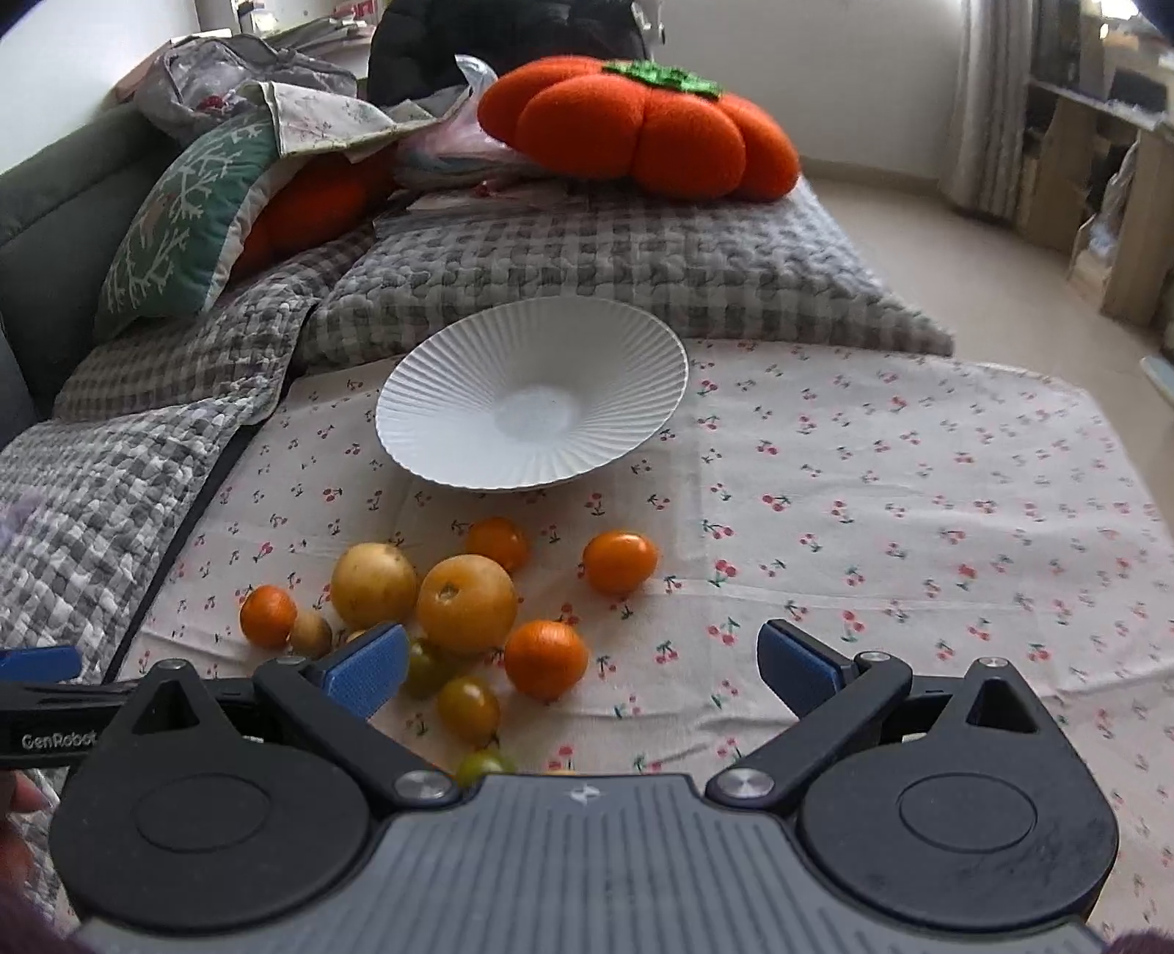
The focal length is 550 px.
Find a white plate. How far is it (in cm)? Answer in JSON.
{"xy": [536, 392], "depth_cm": 39.9}
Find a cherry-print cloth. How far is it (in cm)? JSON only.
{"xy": [935, 511], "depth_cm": 29.6}
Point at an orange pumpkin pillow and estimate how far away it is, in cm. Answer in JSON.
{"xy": [585, 117], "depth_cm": 41.8}
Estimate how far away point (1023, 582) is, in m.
0.249
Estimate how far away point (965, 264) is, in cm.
132.4
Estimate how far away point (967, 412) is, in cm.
35.1
